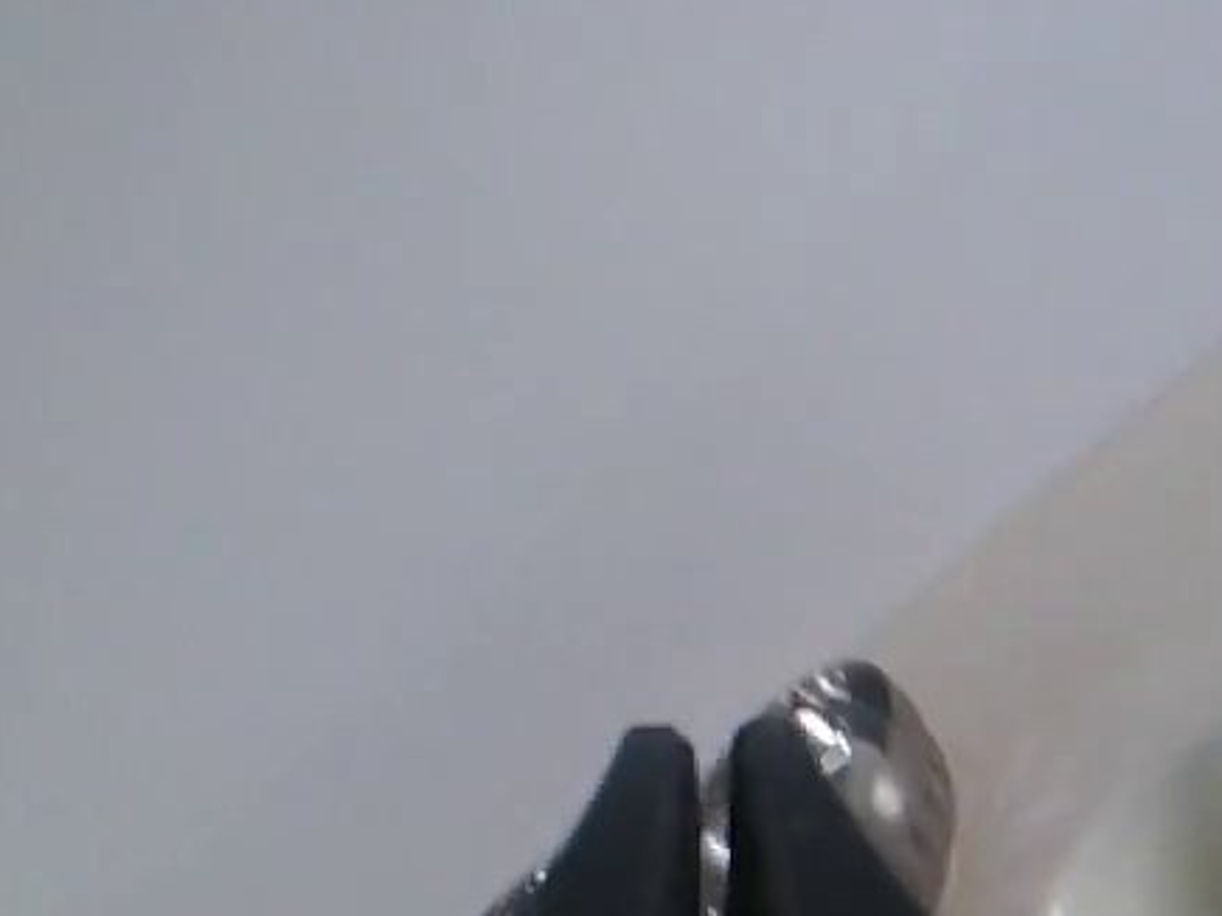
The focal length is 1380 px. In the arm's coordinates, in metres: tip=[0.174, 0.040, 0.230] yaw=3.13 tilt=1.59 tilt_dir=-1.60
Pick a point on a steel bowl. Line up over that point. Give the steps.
Steel bowl: pixel (883, 779)
Spot straight below the gripper: below the image
Offset right in the image ≈ -0.105 m
Offset up in the image ≈ 0.341 m
Image right, in the arm's axes = (cos(yaw), sin(yaw)) = (cos(3.13), sin(3.13)) = (-1.000, 0.012)
Image up, in the arm's axes = (-sin(yaw), cos(yaw)) = (-0.012, -1.000)
Move = offset right * image right + offset up * image up = -0.105 * (-1.000, 0.012) + 0.341 * (-0.012, -1.000) = (0.101, -0.342) m
New position = tip + move = (0.174, 0.040) + (0.101, -0.342) = (0.275, -0.302) m
Length of the move = sqrt(0.101^2 + (-0.342)^2) = 0.357 m
Lined up to begin with (within 0.02 m)? 0.357 >= 0.02, so no
